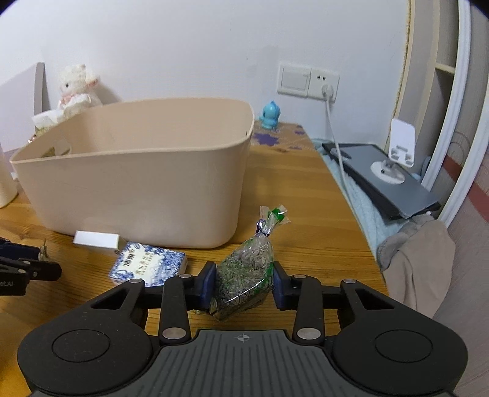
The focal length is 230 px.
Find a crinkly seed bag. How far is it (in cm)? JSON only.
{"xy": [244, 284], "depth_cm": 12.2}
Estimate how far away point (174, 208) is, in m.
0.184
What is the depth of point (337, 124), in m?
0.619
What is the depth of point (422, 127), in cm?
54.8
